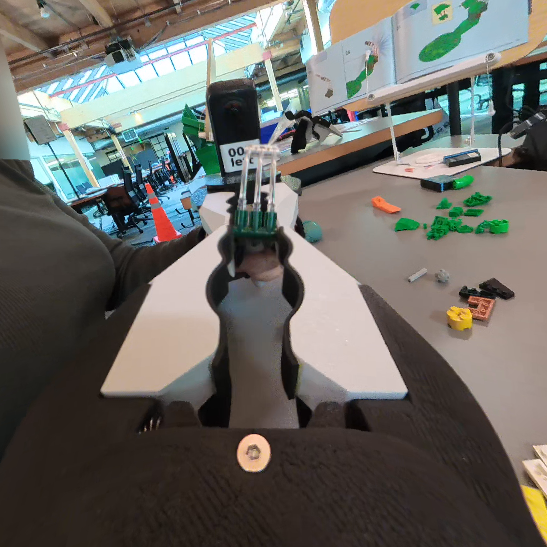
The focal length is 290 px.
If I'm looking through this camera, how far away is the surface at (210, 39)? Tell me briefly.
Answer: Seen from the camera, the surface at (210, 39) lies at a depth of 64.7cm.
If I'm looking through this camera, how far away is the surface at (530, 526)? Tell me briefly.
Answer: Seen from the camera, the surface at (530, 526) lies at a depth of 5.1cm.
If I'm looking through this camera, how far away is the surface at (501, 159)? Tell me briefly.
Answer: Seen from the camera, the surface at (501, 159) lies at a depth of 52.4cm.
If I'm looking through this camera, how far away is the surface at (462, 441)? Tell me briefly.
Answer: Seen from the camera, the surface at (462, 441) lies at a depth of 6.0cm.
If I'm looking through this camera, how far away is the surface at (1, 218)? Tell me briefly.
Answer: Seen from the camera, the surface at (1, 218) lies at a depth of 22.7cm.
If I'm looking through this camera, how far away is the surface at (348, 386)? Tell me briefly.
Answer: Seen from the camera, the surface at (348, 386) lies at a depth of 6.8cm.
